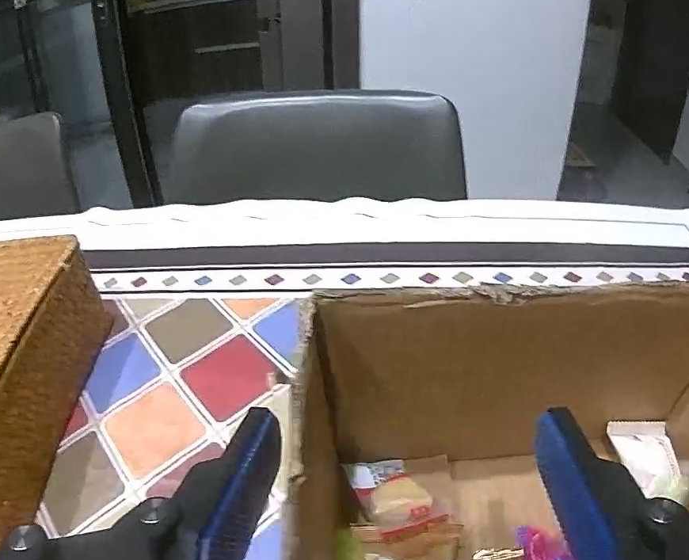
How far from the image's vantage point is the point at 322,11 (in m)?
1.16

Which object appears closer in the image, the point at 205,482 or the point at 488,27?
the point at 205,482

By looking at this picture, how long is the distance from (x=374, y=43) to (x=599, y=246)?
88.3cm

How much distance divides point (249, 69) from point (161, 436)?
3125mm

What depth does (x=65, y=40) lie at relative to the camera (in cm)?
123.4

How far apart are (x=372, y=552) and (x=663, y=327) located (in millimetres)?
188

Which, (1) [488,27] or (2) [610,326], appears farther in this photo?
(1) [488,27]

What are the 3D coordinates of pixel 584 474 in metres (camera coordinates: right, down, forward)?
(0.047, 0.039, 0.084)

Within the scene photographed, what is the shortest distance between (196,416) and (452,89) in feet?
3.63

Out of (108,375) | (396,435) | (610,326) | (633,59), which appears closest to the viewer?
(610,326)

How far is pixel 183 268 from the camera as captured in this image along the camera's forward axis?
1.589 feet

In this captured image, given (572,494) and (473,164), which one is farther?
(473,164)

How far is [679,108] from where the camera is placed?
209.4 centimetres

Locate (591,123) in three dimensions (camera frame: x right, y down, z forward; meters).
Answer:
(1.544, -1.014, 2.705)

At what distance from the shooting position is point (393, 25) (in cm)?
109.3

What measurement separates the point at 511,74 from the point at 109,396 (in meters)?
1.19

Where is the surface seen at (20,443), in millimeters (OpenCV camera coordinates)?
(-229, 110, 271)

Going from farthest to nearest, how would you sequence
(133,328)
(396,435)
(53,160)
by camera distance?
(53,160) > (133,328) > (396,435)

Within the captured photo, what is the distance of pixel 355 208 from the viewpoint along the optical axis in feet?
1.81

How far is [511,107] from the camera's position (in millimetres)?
1205

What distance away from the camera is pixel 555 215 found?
1.734 ft

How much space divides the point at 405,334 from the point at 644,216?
47.8 cm

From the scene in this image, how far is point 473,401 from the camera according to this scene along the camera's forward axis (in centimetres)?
24.6
